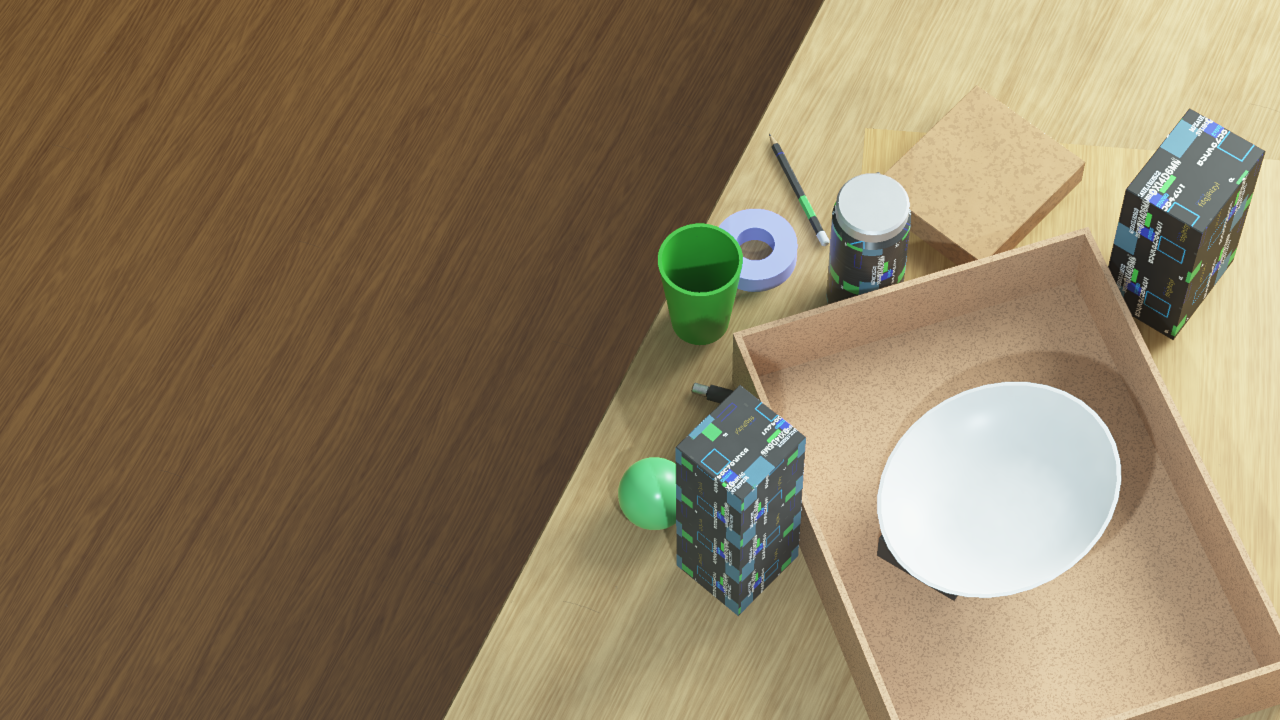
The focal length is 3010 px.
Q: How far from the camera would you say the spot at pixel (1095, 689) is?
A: approximately 228 cm
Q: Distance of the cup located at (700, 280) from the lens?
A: approximately 244 cm
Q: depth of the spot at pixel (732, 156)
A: approximately 342 cm
